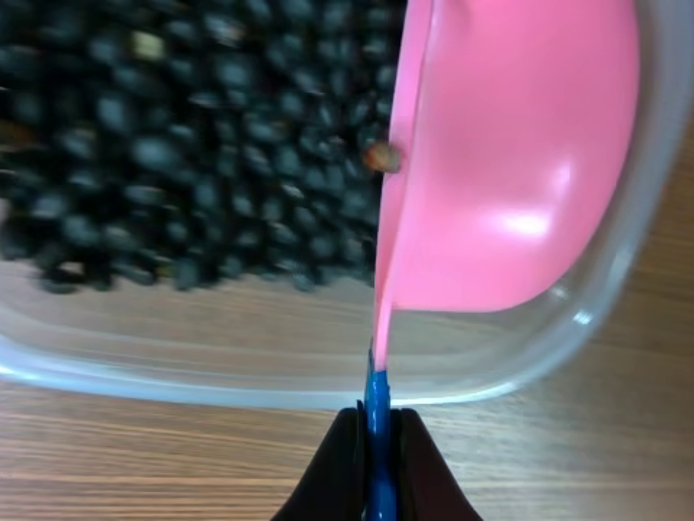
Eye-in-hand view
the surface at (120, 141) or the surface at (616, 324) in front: surface at (120, 141)
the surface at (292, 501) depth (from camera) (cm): 6.1
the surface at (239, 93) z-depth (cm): 11.8
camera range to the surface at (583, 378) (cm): 21.7
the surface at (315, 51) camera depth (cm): 11.8
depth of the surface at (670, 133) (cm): 17.6
